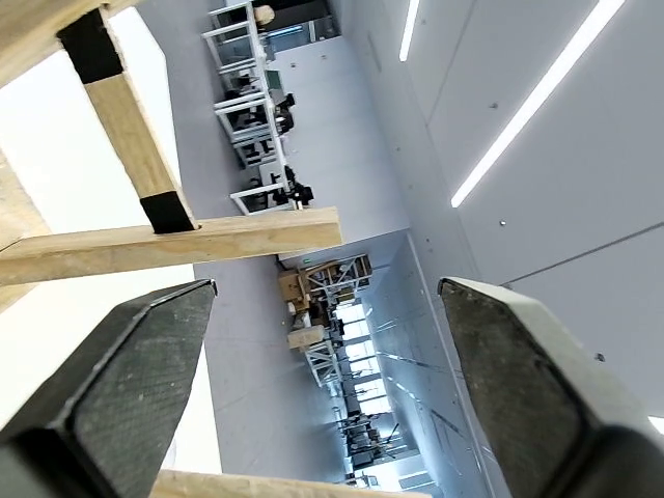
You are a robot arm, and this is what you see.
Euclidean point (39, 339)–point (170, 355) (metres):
0.220
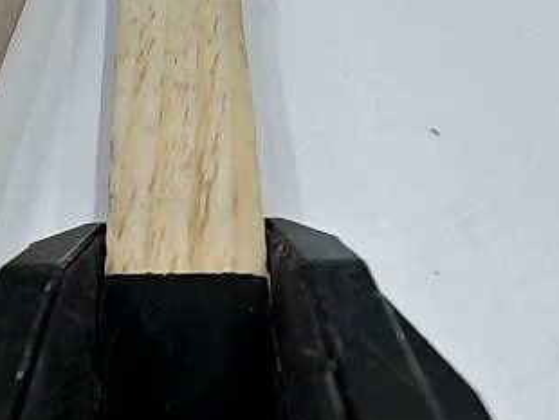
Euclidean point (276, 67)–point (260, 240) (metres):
0.042
